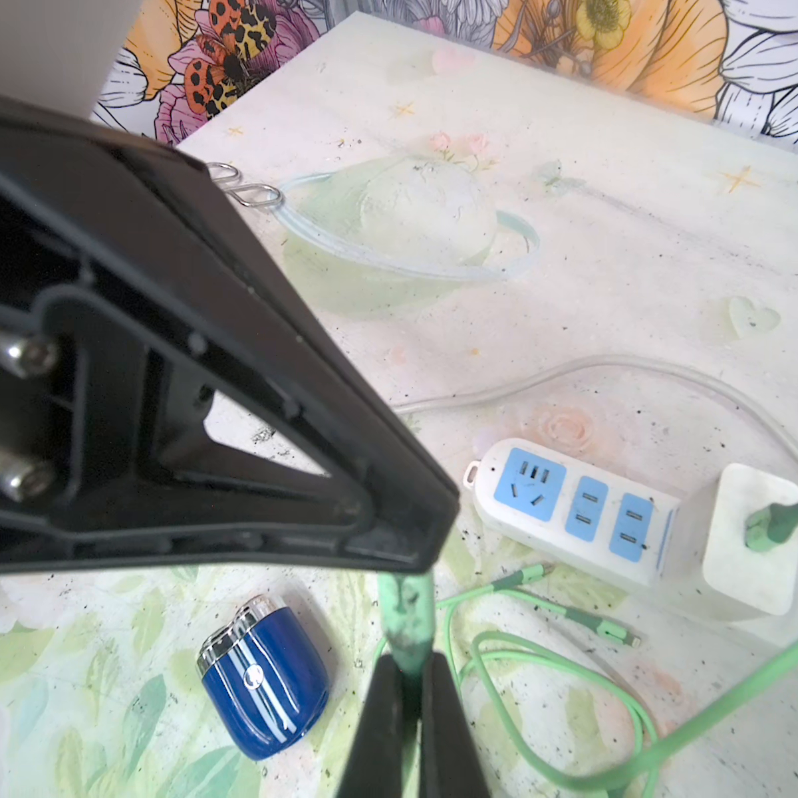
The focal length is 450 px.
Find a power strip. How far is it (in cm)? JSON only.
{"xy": [573, 514], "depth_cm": 25.2}
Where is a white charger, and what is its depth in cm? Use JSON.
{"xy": [751, 540], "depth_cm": 18.1}
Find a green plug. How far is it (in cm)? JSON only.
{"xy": [405, 616], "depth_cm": 8.7}
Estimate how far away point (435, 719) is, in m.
0.07
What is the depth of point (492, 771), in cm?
23.0
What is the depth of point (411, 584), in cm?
8.6
